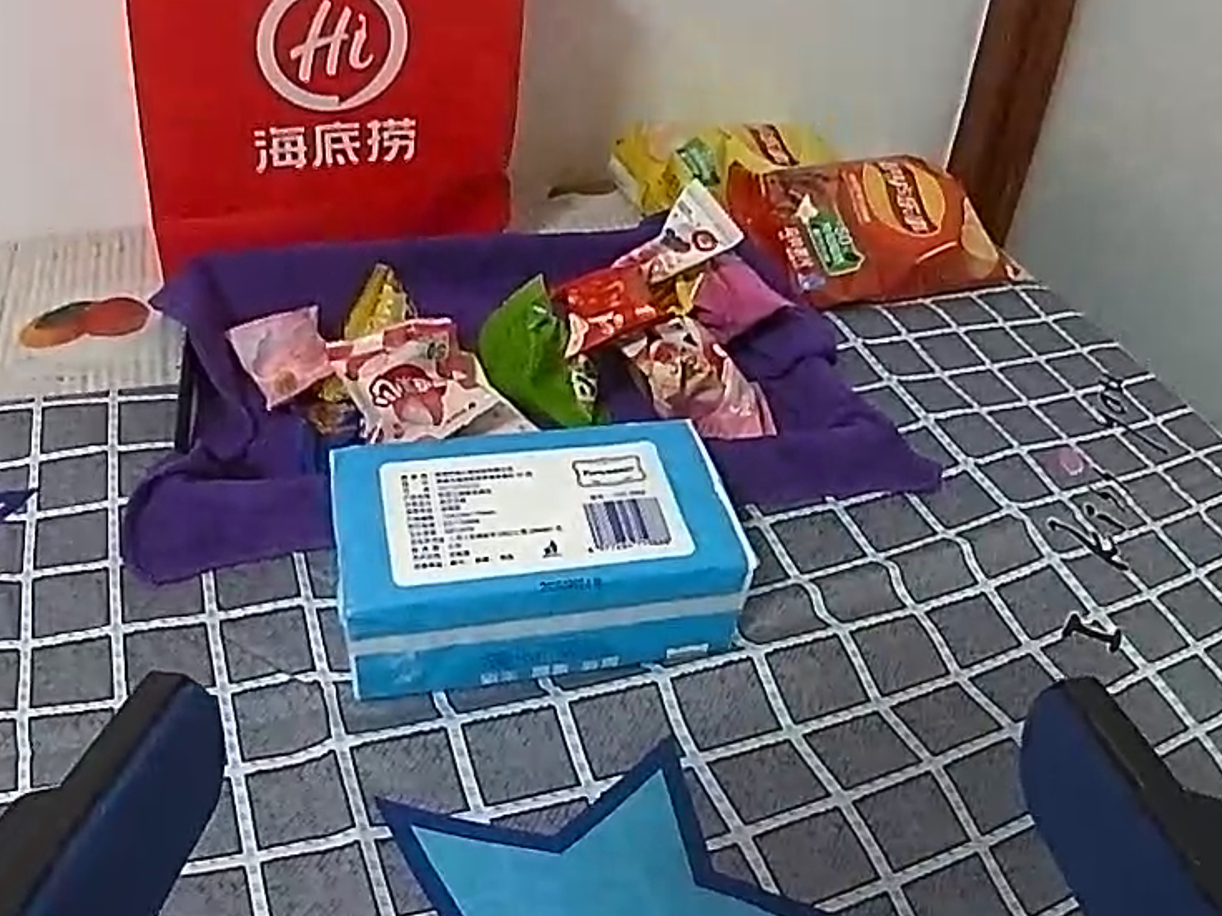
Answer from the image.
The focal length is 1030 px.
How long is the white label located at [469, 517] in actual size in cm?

11.2 cm

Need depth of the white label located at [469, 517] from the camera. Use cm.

38.0 cm

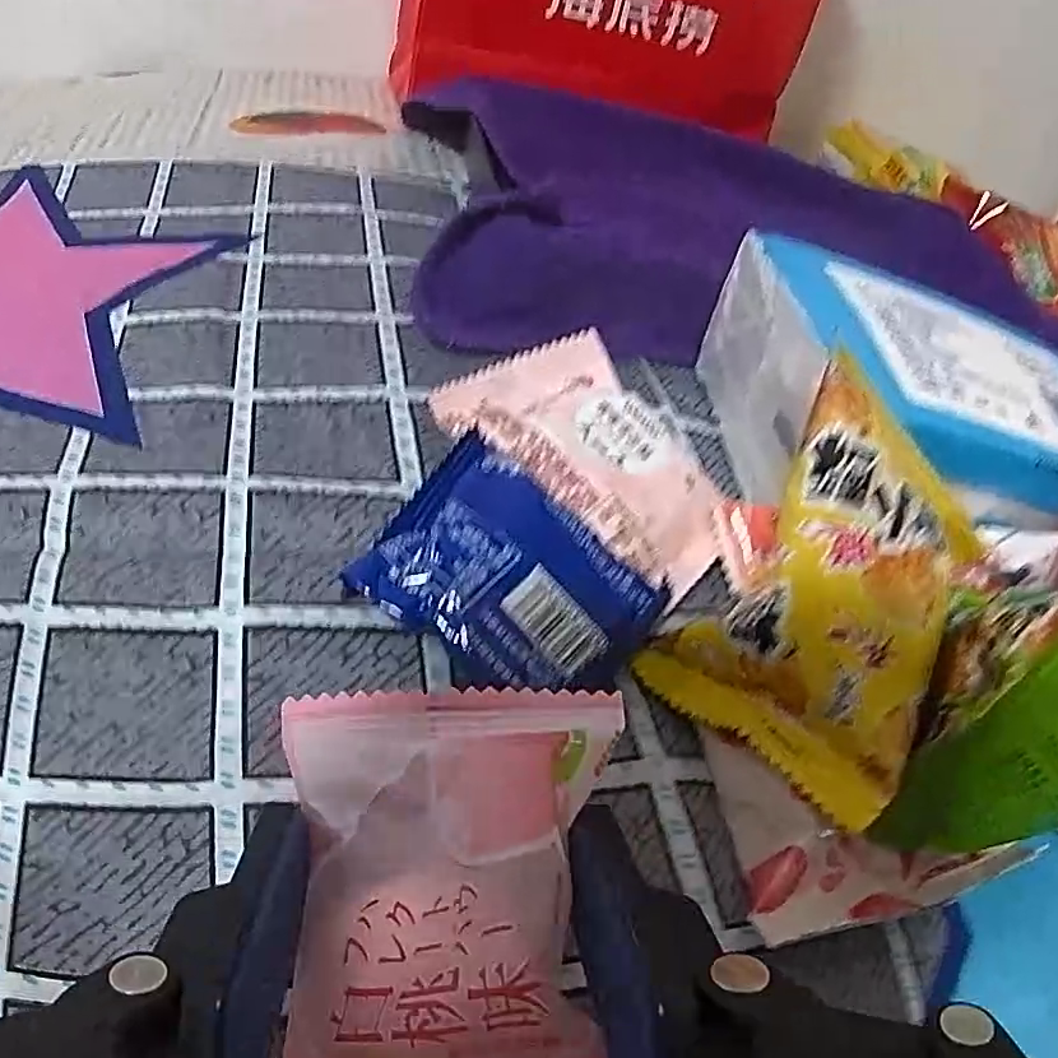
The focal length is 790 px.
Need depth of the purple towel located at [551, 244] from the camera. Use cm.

21.3 cm

